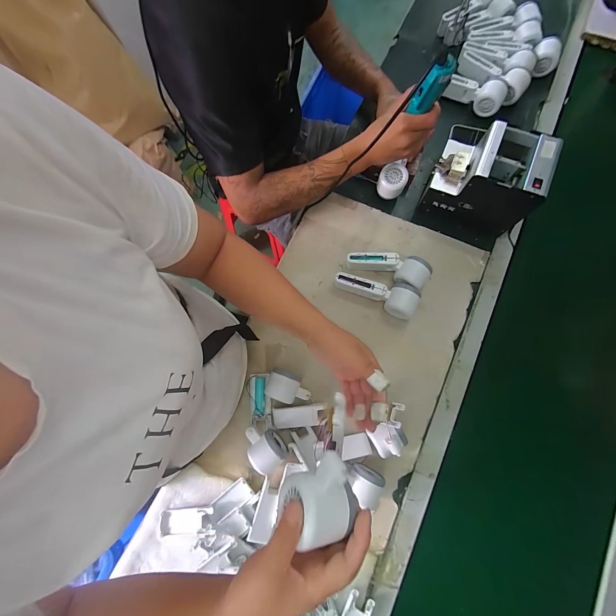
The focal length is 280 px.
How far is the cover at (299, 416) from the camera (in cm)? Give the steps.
Endpoints: (272, 420), (323, 413)
Real span ≈ 9.4 cm
Apparent span = sqrt((323 - 272)^2 + (420 - 413)^2) = 51 px
Depth = focal length * real span / apparent span = 280 * 9.4 / 51 = 51.6 cm
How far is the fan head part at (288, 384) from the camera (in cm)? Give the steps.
Endpoints: (265, 393), (310, 393)
Real span ≈ 8.5 cm
Apparent span = 310 - 265 = 45 px
Depth = focal length * real span / apparent span = 280 * 8.5 / 45 = 52.9 cm
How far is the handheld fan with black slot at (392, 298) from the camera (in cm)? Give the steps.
Endpoints: (338, 272), (416, 308)
Real span ≈ 17.0 cm
Apparent span = sqrt((416 - 338)^2 + (308 - 272)^2) = 86 px
Depth = focal length * real span / apparent span = 280 * 17.0 / 86 = 55.3 cm
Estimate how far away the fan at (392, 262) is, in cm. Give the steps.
Endpoints: (349, 253), (429, 278)
Real span ≈ 17.1 cm
Apparent span = sqrt((429 - 349)^2 + (278 - 253)^2) = 84 px
Depth = focal length * real span / apparent span = 280 * 17.1 / 84 = 57.0 cm
